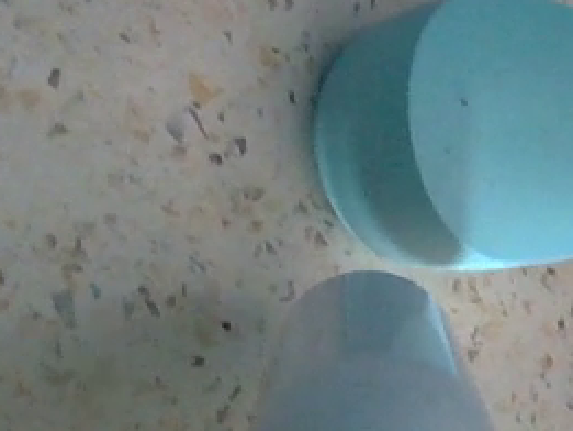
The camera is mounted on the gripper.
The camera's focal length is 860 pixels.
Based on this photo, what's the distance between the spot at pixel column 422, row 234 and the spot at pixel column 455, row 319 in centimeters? 3.5 centimetres
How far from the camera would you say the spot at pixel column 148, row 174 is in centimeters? 11.2 centimetres
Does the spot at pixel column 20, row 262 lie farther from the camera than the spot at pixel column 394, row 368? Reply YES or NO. YES
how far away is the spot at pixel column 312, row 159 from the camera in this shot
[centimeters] 12.9 centimetres
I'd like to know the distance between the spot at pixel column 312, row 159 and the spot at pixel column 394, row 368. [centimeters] 6.5 centimetres
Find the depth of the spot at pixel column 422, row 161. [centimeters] 10.9 centimetres
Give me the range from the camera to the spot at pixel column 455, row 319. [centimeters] 14.5 centimetres
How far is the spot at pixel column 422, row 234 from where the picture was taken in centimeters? 11.5 centimetres
